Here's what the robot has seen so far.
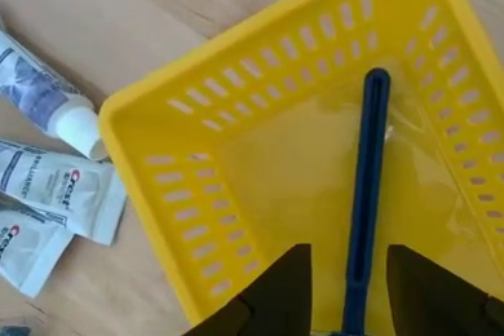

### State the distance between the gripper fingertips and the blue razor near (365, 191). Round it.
Right now, the blue razor near (365, 191) is 6 cm from the gripper tips.

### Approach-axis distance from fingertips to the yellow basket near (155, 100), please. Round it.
Looking down the gripper's axis, the fingertips are behind the yellow basket near (155, 100) by 4 cm.

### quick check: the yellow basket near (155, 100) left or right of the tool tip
The yellow basket near (155, 100) is positioned to the gripper's left.

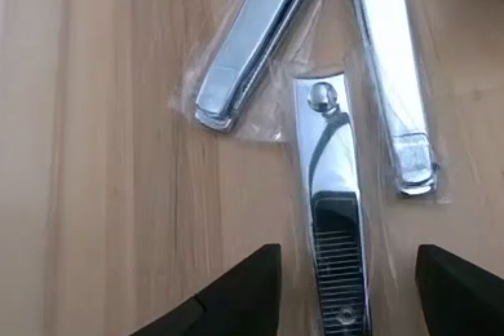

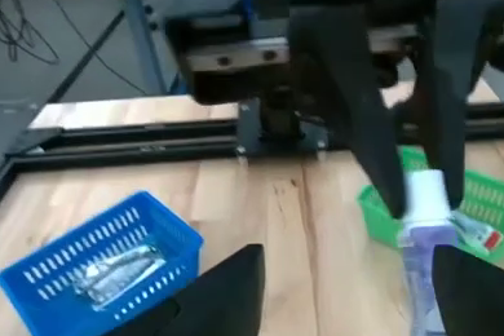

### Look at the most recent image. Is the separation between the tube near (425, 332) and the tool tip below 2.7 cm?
No.

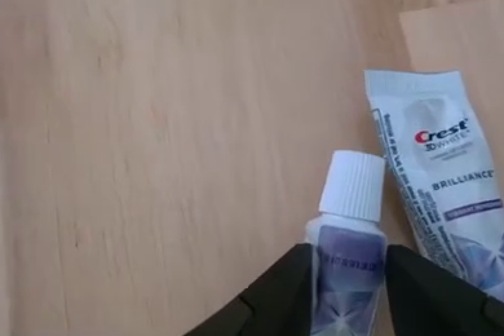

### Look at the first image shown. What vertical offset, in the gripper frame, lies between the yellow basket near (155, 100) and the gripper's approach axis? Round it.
In the end effector frame, the vertical misalignment between the approach axis and the yellow basket near (155, 100) is 4 cm up.

